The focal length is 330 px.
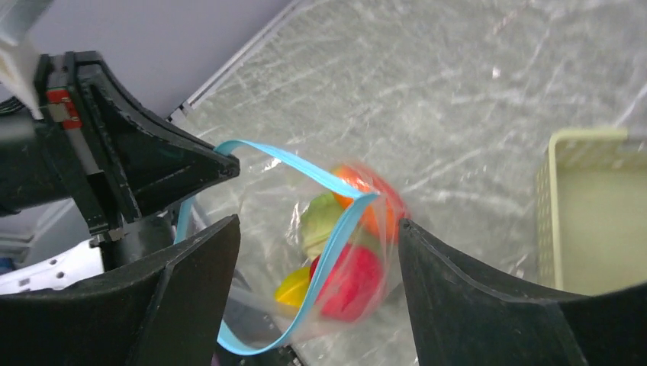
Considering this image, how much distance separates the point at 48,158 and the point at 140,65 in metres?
0.42

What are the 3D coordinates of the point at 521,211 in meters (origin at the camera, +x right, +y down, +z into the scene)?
(0.224, 0.035, 0.384)

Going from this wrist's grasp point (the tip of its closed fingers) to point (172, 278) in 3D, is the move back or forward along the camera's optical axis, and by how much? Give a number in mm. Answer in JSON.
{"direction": "back", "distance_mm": 64}

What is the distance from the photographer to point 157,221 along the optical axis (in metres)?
0.37

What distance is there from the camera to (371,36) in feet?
1.68

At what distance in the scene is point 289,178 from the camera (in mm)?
478

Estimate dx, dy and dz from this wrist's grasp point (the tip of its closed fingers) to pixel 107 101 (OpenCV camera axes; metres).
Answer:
(-0.114, -0.061, 0.027)

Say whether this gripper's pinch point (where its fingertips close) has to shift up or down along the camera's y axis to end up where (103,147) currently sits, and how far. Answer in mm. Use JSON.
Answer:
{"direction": "up", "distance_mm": 37}

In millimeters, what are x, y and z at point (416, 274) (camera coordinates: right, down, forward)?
(29, 32, 112)

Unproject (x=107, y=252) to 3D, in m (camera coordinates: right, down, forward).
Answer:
(-0.231, 0.074, 0.341)

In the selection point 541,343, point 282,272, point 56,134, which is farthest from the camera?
point 282,272

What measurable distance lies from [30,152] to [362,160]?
13.76 inches

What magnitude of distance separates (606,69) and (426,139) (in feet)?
0.76

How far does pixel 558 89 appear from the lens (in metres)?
0.41

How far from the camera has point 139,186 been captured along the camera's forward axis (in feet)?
0.72

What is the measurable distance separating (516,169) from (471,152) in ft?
0.18

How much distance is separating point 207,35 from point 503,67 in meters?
0.47

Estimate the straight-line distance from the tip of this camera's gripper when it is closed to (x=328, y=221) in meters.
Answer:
0.16

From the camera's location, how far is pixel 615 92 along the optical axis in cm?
39.3

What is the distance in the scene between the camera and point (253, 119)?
0.53 m

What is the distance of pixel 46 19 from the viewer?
16.23 inches

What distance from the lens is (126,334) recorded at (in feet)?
0.22

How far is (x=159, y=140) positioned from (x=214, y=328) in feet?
0.45

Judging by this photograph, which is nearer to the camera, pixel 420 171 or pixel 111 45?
pixel 420 171

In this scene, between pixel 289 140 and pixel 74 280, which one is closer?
pixel 74 280

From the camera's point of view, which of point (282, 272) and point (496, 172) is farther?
point (282, 272)

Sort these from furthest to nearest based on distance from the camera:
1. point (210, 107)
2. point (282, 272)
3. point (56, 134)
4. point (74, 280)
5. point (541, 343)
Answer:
point (210, 107), point (282, 272), point (74, 280), point (56, 134), point (541, 343)
